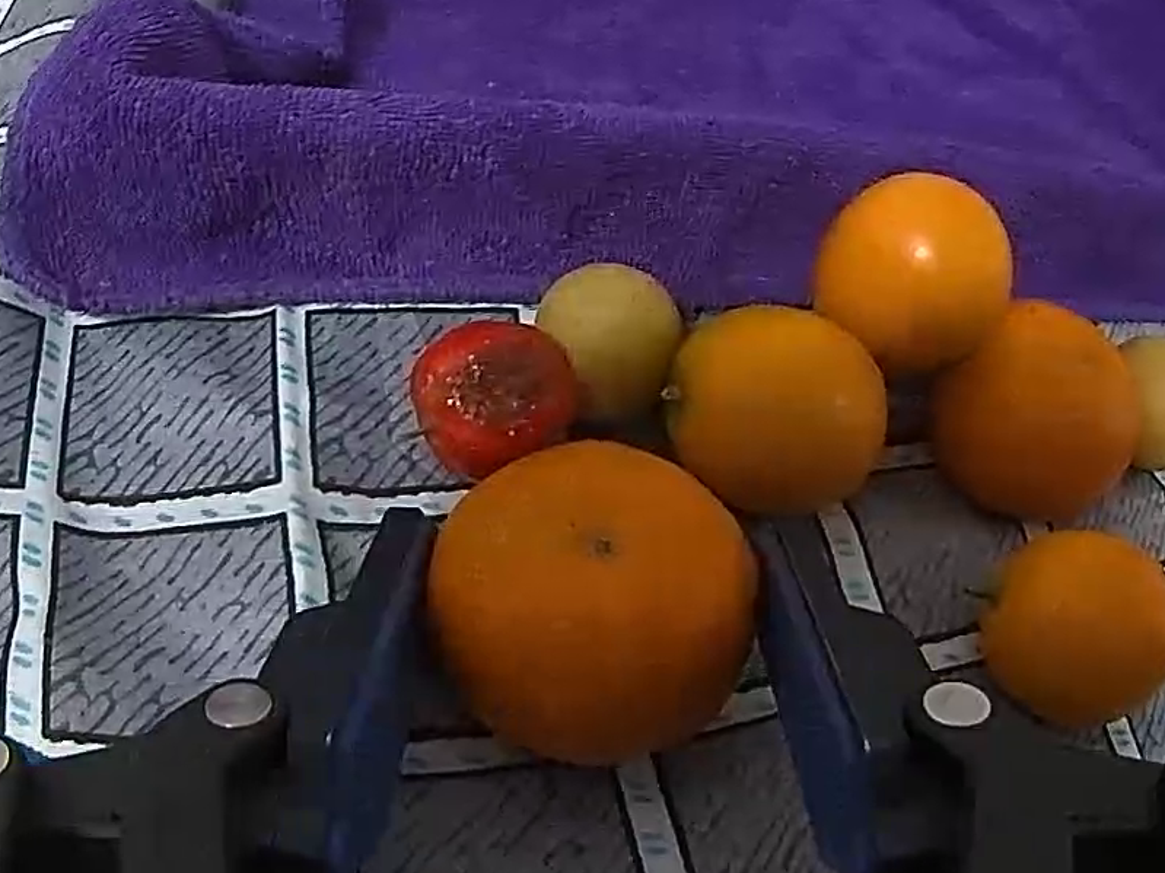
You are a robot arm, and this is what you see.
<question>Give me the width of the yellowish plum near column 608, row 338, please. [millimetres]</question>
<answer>Around 18 mm, I'd say.</answer>
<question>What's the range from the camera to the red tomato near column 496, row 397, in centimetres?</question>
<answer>Around 12.4 cm.</answer>
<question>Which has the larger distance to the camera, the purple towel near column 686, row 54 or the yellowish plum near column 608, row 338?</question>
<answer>The purple towel lies farther out.</answer>
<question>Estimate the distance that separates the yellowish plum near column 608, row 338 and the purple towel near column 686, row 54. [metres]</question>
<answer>Somewhere around 0.102 m.</answer>
